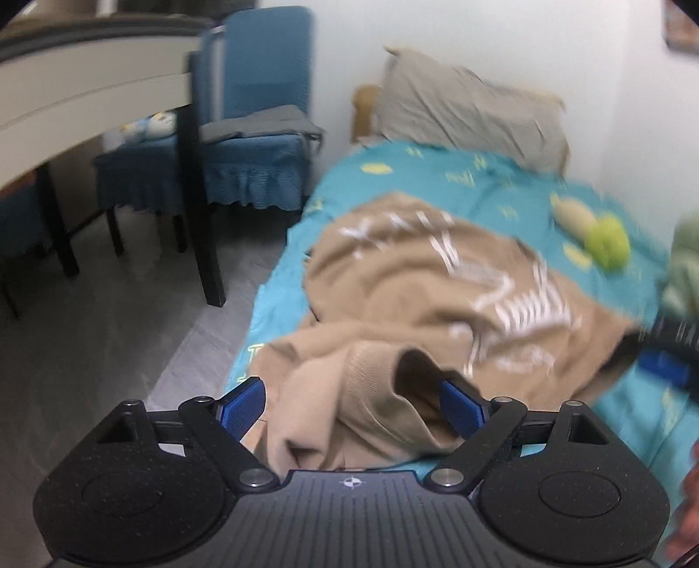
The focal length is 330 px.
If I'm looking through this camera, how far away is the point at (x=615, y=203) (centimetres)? Maybe 98.4 centimetres.
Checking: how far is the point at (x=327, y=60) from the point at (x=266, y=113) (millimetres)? I'd say 319 millimetres.
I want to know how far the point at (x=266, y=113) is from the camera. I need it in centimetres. About 107.6 centimetres.
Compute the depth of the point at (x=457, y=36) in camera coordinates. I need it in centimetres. The depth is 84.0 centimetres.
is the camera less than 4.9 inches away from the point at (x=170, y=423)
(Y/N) Y
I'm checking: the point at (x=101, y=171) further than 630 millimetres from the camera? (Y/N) Y
